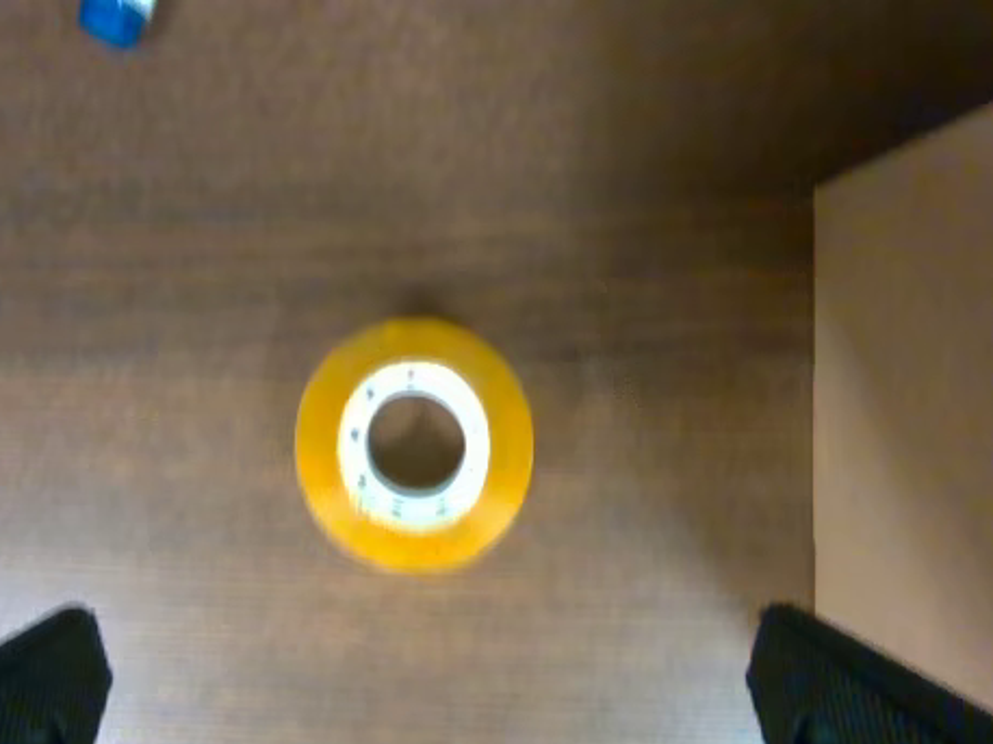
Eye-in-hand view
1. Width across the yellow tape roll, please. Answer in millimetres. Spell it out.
fifty-three millimetres
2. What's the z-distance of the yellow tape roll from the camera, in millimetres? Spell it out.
one hundred fifty-nine millimetres
